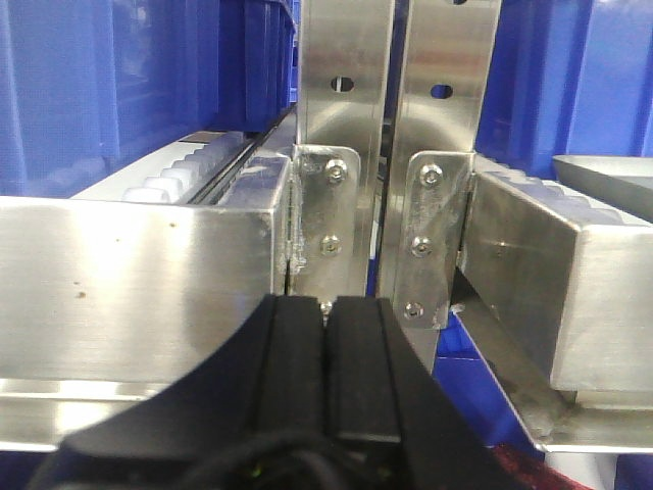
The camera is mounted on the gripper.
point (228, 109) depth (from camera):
0.630m
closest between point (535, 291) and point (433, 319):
point (535, 291)
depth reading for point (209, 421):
0.065m
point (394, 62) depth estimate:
0.285m
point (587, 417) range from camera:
0.237m
